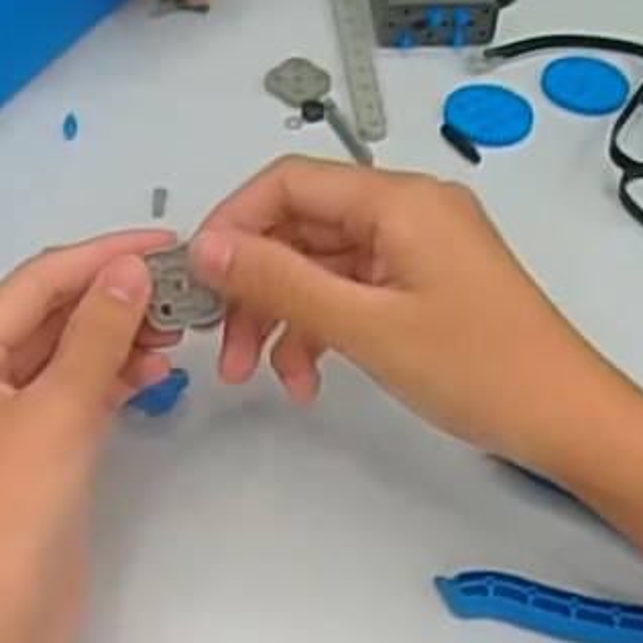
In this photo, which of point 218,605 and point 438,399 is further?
point 218,605

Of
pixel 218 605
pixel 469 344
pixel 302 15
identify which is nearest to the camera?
pixel 469 344

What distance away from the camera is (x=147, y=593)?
37.1 cm

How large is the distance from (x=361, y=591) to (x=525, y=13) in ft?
1.026

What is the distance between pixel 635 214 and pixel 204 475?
0.712 ft

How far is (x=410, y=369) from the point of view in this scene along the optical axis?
336mm

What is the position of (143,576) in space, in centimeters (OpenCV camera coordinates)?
(-5.6, 8.0, 37.4)

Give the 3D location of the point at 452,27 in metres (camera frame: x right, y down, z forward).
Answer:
(0.061, -0.138, 0.556)

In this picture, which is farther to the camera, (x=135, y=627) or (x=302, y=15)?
(x=302, y=15)

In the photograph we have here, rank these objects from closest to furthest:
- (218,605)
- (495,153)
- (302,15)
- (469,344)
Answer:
(469,344) < (218,605) < (495,153) < (302,15)

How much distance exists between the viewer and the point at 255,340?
38.2 cm

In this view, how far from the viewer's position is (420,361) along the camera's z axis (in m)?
0.335

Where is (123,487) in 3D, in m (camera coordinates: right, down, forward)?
(-0.066, 0.055, 0.395)

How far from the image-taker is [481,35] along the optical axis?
55.9 cm

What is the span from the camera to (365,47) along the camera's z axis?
558mm

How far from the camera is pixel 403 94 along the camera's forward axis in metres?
0.539

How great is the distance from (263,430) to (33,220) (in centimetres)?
14.1

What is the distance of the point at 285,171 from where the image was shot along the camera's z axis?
1.192 ft

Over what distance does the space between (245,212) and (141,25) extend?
238 millimetres

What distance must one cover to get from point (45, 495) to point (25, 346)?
0.068 metres

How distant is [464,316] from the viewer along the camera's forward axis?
1.093 feet

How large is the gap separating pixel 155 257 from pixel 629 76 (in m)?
0.289

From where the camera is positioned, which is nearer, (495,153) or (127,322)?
(127,322)
